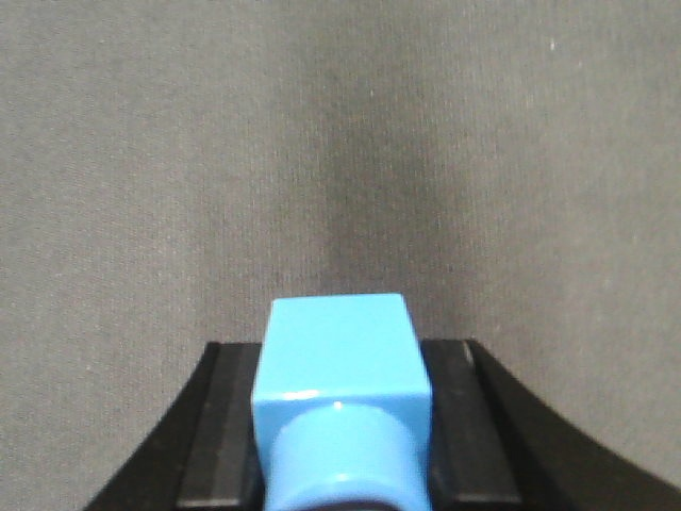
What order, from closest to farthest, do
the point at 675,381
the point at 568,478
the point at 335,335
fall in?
the point at 568,478 < the point at 335,335 < the point at 675,381

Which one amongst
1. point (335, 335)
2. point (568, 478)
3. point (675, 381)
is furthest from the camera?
point (675, 381)

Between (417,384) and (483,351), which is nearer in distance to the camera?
(417,384)

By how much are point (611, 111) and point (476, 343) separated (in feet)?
0.66

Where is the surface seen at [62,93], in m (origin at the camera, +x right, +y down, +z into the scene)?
(-0.145, -0.077, 0.279)

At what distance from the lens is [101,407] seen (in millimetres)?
259

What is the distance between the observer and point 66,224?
27.1 centimetres

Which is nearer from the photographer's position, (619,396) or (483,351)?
(483,351)

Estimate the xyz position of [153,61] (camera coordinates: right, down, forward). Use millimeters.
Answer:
(-96, -93, 276)

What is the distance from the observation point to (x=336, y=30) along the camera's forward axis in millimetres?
270

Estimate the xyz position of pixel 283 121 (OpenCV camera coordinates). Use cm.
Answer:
(-2.8, -6.0, 26.7)

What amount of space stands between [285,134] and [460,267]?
10.9cm

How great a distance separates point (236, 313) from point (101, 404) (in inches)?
3.09

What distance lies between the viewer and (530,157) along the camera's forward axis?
25.9 cm

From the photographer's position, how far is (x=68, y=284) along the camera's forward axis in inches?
10.52

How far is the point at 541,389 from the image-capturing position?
0.25 m

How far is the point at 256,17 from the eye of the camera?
0.28 m

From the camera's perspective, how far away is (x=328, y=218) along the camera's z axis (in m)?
0.26

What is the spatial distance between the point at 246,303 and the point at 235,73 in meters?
0.12

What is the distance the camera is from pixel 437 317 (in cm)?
25.8

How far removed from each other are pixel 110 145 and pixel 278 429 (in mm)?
234

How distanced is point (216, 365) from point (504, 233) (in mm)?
193

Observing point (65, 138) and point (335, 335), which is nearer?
point (335, 335)
